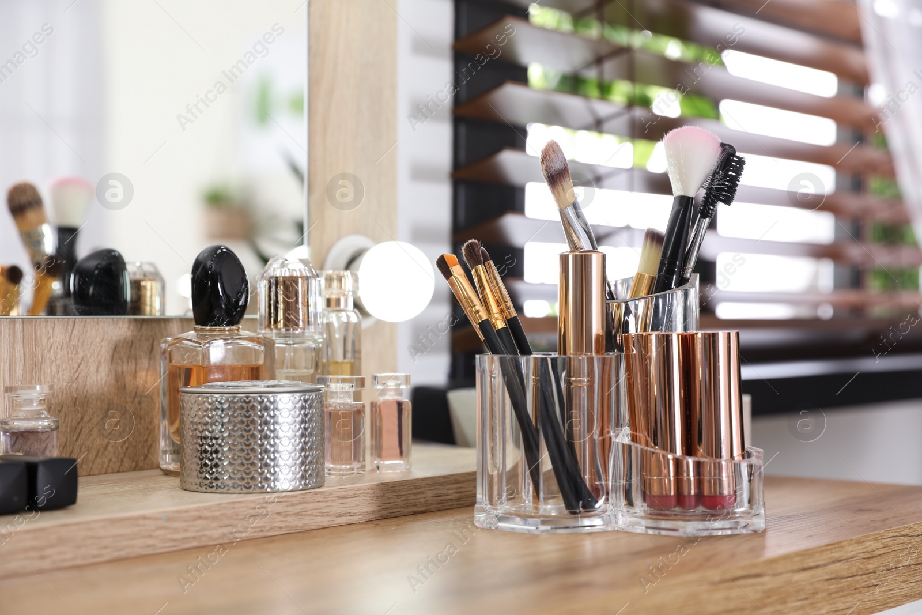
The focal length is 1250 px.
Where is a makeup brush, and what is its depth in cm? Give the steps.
Position in the image: (546, 396)
Opposite edges: (468, 241), (585, 506)
Apparent span = sqrt((585 - 468)^2 + (506 - 241)^2) = 290 px
Actual span: about 13.1 cm
Depth = focal length * actual span / apparent span = 1250 * 13.1 / 290 = 56.5 cm
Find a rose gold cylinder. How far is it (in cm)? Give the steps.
Position in the image: (719, 412)
Opposite edges: (717, 331), (719, 506)
Apparent span = sqrt((719 - 717)^2 + (506 - 331)^2) = 175 px
Actual span: about 7.9 cm
Depth = focal length * actual span / apparent span = 1250 * 7.9 / 175 = 56.4 cm
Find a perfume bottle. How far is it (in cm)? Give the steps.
Position in the image: (210, 343)
Opposite edges: (167, 472), (235, 255)
Apparent span = sqrt((235 - 167)^2 + (472 - 255)^2) = 227 px
Actual span: about 11.5 cm
Depth = focal length * actual span / apparent span = 1250 * 11.5 / 227 = 63.3 cm
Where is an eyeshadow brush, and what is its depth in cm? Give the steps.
Position in the image: (494, 348)
Opposite edges: (448, 255), (540, 483)
Apparent span = sqrt((540 - 448)^2 + (483 - 255)^2) = 246 px
Actual span: about 11.5 cm
Depth = focal length * actual span / apparent span = 1250 * 11.5 / 246 = 58.4 cm
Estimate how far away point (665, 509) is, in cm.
56.3
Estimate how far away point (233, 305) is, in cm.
62.9
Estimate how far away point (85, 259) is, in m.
0.650
